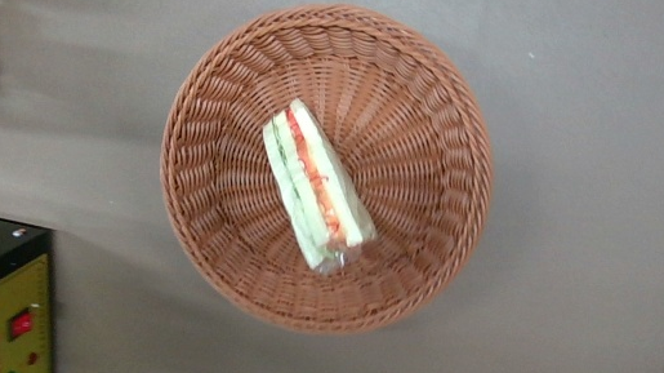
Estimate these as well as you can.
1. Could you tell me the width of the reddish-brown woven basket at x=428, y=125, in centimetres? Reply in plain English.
The real width of the reddish-brown woven basket at x=428, y=125 is roughly 28.9 cm.
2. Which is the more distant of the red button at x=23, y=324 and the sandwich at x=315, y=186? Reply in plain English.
Of the red button at x=23, y=324 and the sandwich at x=315, y=186, the one with the larger depth is the red button.
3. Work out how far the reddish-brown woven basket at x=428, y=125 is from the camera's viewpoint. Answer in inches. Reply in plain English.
The estimated depth of the reddish-brown woven basket at x=428, y=125 from the camera is 18.0 in.
